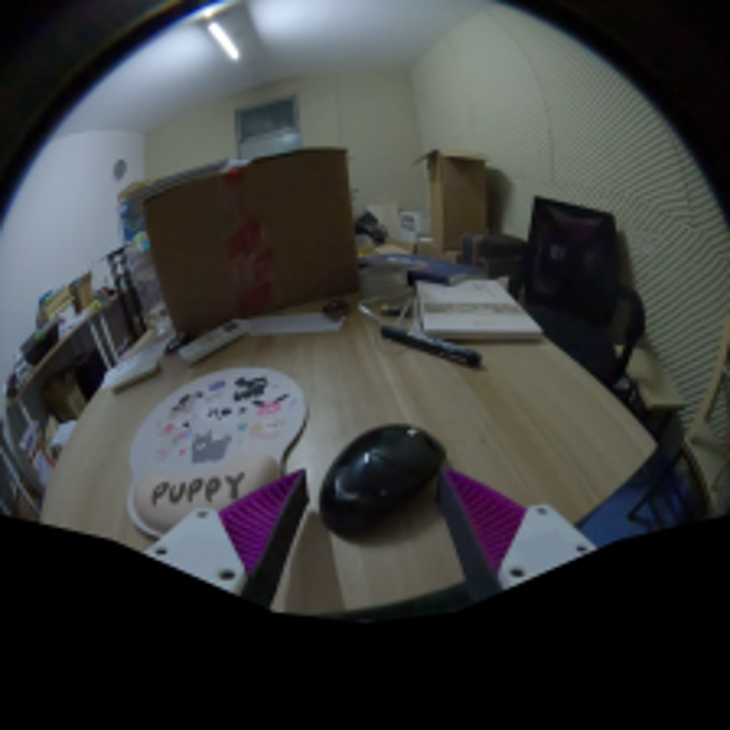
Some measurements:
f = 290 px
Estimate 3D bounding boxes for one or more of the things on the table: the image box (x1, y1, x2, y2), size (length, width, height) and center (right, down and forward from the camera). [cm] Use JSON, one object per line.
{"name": "black computer mouse", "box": [319, 424, 446, 538], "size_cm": [9.4, 5.4, 3.4], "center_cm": [1.0, 8.1, 18.9]}

